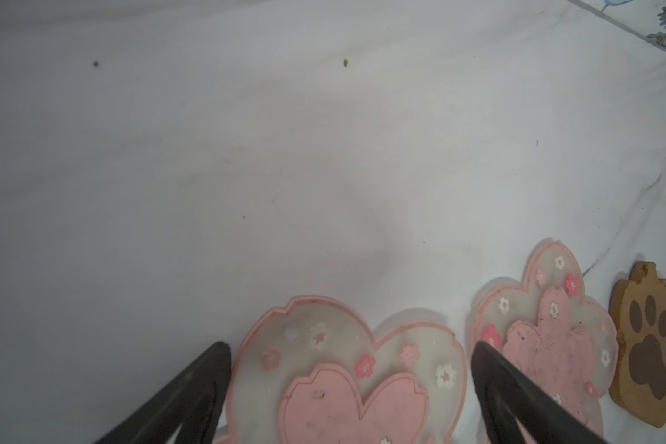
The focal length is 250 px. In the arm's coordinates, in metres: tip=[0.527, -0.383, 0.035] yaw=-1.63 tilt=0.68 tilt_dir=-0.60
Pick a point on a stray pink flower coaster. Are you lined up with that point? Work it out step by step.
Stray pink flower coaster: at (551, 330)
Where the gripper would land if lowered vertically: (331, 340)
Offset right in the image ≈ 0.158 m
Offset up in the image ≈ -0.017 m (measured parallel to the ground, though from here the point appears above the landing spot)
Image right, in the arm's axes = (cos(yaw), sin(yaw)) = (cos(-1.63), sin(-1.63)) = (-0.059, -0.998)
Image up, in the arm's axes = (-sin(yaw), cos(yaw)) = (0.998, -0.059)
Move = offset right × image right + offset up × image up = 0.158 × (-0.059, -0.998) + (-0.017) × (0.998, -0.059) = (-0.026, -0.157) m
New position = tip + move = (0.527, -0.383) + (-0.026, -0.157) = (0.501, -0.540) m
Distance to move = √((-0.026)² + (-0.157)²) = 0.159 m
Lined up (within 0.02 m)? 0.159 ≥ 0.02, so no
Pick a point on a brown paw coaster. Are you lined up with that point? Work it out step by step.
Brown paw coaster: at (642, 302)
Where the gripper would land if lowered vertically: (331, 340)
Offset right in the image ≈ 0.277 m
Offset up in the image ≈ -0.009 m (measured parallel to the ground, though from here the point appears above the landing spot)
Image right, in the arm's axes = (cos(yaw), sin(yaw)) = (cos(-1.63), sin(-1.63)) = (-0.059, -0.998)
Image up, in the arm's axes = (-sin(yaw), cos(yaw)) = (0.998, -0.059)
Move = offset right × image right + offset up × image up = 0.277 × (-0.059, -0.998) + (-0.009) × (0.998, -0.059) = (-0.025, -0.276) m
New position = tip + move = (0.527, -0.383) + (-0.025, -0.276) = (0.502, -0.659) m
Distance to move = √((-0.025)² + (-0.276)²) = 0.277 m
Lined up (within 0.02 m)? 0.277 ≥ 0.02, so no
